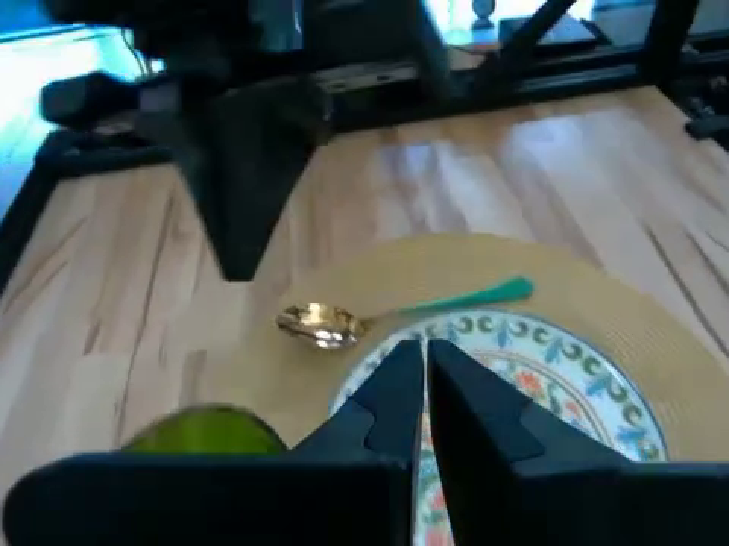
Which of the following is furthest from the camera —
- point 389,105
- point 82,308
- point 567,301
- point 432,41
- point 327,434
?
point 389,105

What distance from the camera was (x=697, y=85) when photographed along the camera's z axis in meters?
0.522

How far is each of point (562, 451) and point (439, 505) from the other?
0.815 feet

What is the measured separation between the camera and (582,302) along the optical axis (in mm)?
363

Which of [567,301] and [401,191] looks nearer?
[567,301]

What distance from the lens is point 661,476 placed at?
3.4 centimetres

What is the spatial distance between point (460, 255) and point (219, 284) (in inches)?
8.18

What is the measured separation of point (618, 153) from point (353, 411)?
0.492 meters

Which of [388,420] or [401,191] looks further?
[401,191]

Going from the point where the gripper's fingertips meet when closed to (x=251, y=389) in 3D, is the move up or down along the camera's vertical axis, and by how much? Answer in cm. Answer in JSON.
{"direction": "down", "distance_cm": 6.3}

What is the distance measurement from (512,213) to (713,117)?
235 mm

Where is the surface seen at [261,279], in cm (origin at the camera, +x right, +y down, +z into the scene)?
(-8.8, 0.6, 42.6)

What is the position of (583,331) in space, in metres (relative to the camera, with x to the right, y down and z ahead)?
(0.157, 0.042, 0.346)

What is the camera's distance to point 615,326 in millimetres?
345

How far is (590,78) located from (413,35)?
0.454 meters

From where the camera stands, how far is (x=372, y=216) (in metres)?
0.461

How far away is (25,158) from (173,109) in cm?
223.8

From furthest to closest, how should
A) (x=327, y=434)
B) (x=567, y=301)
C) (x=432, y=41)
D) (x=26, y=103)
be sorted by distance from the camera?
(x=26, y=103), (x=567, y=301), (x=432, y=41), (x=327, y=434)

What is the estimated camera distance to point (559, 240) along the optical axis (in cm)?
40.9

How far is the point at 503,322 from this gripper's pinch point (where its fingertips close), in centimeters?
25.3

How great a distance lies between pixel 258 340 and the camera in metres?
0.382

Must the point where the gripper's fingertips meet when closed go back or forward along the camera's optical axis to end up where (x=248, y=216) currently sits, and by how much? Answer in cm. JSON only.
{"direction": "forward", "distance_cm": 10.3}

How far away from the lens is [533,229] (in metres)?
0.421

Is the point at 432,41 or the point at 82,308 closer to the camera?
the point at 432,41

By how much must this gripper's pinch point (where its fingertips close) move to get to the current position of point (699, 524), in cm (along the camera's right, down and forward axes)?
(1.1, -0.1, -7.3)

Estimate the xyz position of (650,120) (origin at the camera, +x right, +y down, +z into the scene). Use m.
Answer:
(0.297, -0.158, 0.498)

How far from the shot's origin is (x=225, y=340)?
388 millimetres
